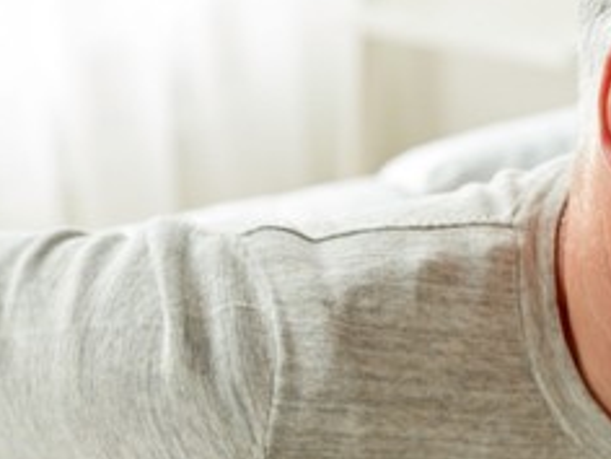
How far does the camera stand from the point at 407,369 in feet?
3.80

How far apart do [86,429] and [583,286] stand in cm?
30

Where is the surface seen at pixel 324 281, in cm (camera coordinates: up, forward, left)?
(-3, 117, -1)

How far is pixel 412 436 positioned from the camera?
1163 millimetres

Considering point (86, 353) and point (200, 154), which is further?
point (200, 154)

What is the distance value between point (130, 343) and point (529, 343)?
0.23 meters

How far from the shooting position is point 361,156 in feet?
8.71

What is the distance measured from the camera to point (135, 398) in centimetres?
113

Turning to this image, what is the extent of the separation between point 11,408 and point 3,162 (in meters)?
1.07

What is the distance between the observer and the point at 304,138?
2604 mm

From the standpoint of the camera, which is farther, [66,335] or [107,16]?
[107,16]

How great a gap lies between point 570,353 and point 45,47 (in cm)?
117

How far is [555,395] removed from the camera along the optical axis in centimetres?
117

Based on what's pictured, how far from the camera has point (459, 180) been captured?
5.51 ft

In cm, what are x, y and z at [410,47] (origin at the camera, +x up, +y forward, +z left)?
(26, 289, -15)

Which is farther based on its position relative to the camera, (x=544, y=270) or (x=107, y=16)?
(x=107, y=16)

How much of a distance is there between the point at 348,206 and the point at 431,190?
0.24 feet

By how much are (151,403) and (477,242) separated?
0.72ft

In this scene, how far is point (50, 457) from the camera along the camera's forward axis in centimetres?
120

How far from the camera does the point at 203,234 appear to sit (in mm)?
1201

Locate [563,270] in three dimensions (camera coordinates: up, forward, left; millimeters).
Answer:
(-25, 1183, -153)
